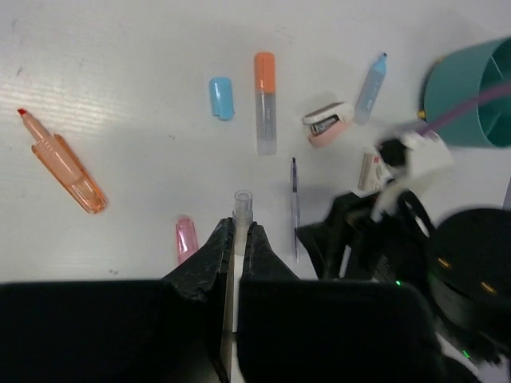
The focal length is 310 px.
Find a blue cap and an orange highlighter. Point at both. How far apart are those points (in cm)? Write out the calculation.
Blue cap: at (220, 85), depth ≈ 34.0 cm
Orange highlighter: at (53, 152), depth ≈ 28.9 cm
Difference in the image plane ≈ 16.9 cm
Depth difference = 34.0 - 28.9 = 5.1 cm
Distance = sqrt(difference in the image plane^2 + depth difference^2) = sqrt(16.9^2 + 5.1^2) = 17.7 cm
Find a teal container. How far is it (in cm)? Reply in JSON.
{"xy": [474, 68], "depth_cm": 39.9}
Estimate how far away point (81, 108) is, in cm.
30.1
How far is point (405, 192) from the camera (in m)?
0.24
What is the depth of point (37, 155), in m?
0.28
